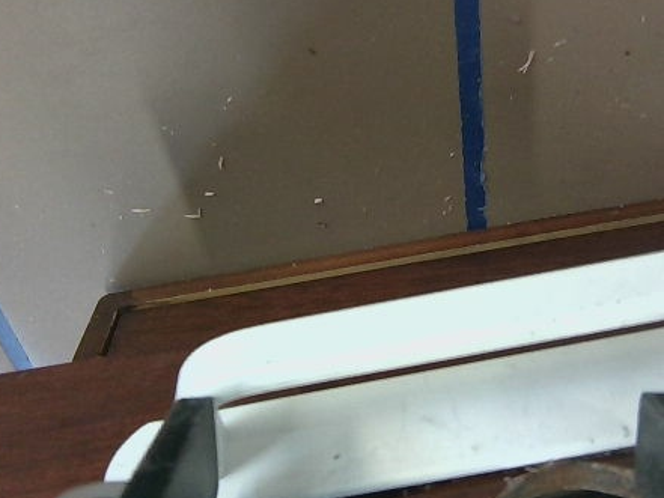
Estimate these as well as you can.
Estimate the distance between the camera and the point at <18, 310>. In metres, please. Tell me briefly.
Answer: About 0.353 m from the camera.
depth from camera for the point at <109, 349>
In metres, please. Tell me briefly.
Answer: That's 0.313 m.
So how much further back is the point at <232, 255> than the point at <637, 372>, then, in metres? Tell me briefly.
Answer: Around 0.145 m deeper.
